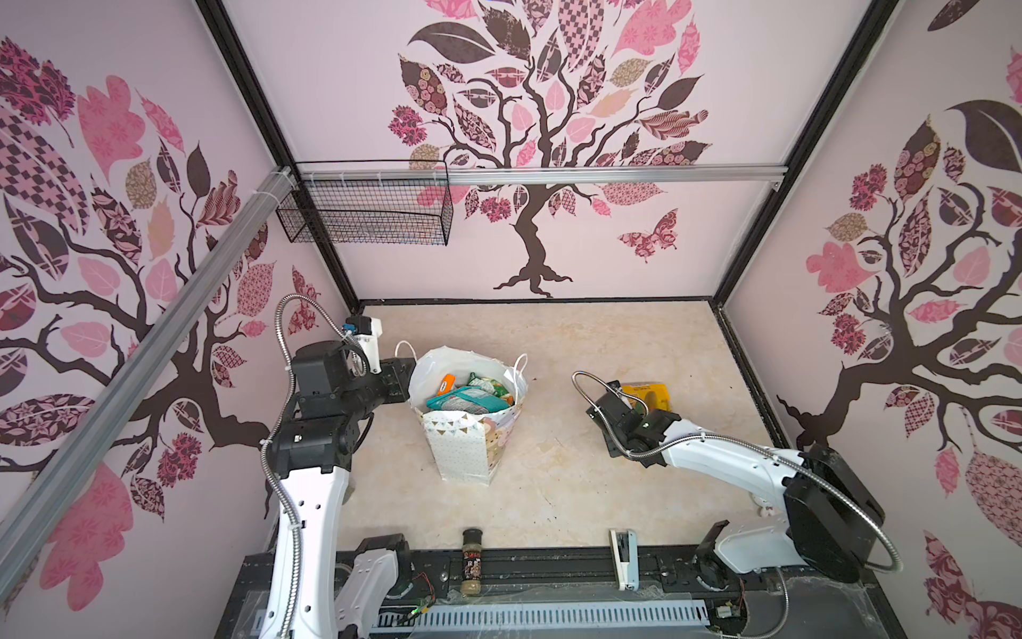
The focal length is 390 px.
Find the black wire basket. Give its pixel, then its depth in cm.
(336, 211), 122.8 cm
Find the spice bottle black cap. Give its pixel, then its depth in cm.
(472, 555), 74.9 cm
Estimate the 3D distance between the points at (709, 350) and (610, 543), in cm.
62.5
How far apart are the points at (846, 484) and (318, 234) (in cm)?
116.9
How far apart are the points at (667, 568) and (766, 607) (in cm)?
18.3
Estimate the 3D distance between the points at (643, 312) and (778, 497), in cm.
80.5
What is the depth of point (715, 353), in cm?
111.2
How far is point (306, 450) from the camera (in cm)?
44.4
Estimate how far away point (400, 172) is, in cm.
92.1
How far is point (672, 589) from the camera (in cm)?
73.7
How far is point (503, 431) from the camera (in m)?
0.75
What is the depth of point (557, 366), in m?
1.09
